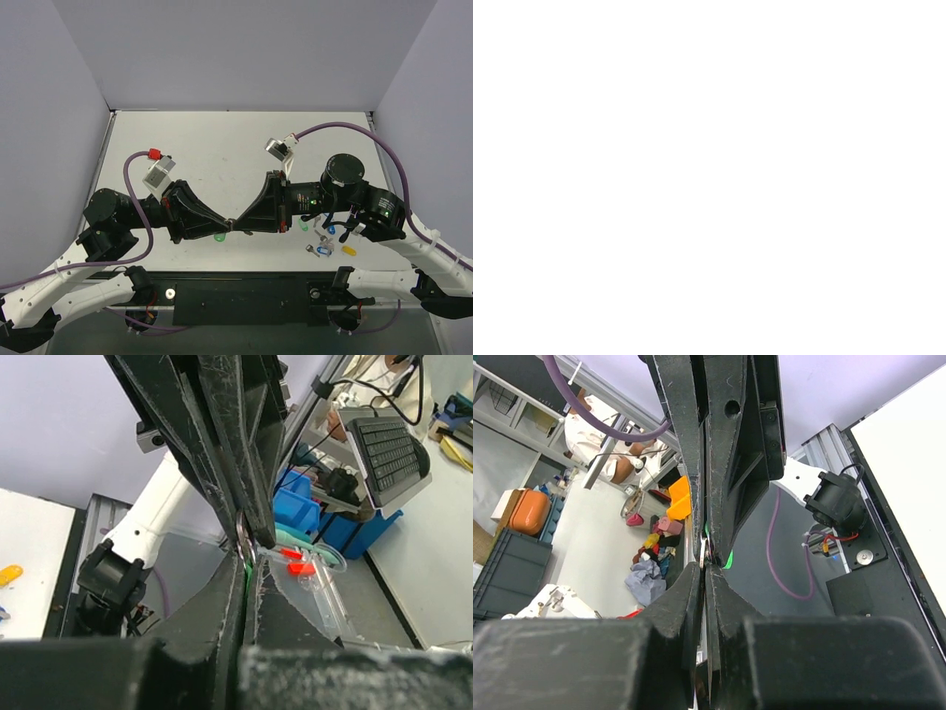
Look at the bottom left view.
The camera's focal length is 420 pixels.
Looking through the camera, the key seen at x=247, y=568 is about 126 millimeters away.
